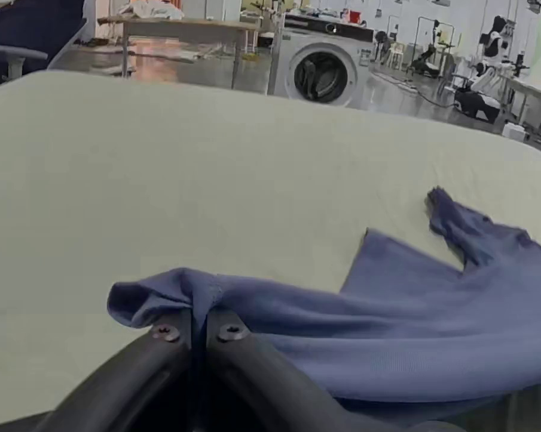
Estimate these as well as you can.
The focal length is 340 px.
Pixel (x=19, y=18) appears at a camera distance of 97 cm.
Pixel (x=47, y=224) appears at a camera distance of 34 cm.
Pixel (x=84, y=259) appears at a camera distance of 32 cm.
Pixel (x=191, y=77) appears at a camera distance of 371 cm.
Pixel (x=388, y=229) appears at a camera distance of 48 cm.
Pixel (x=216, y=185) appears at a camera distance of 50 cm.
